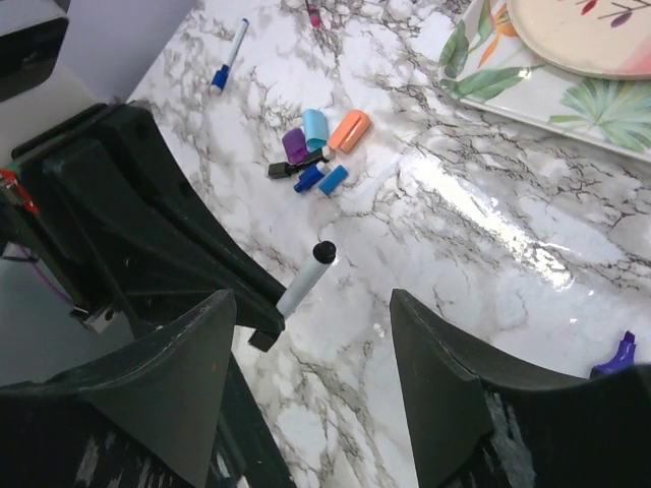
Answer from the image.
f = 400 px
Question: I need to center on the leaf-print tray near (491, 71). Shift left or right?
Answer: Right

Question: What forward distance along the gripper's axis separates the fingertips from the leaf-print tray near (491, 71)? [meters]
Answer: 0.238 m

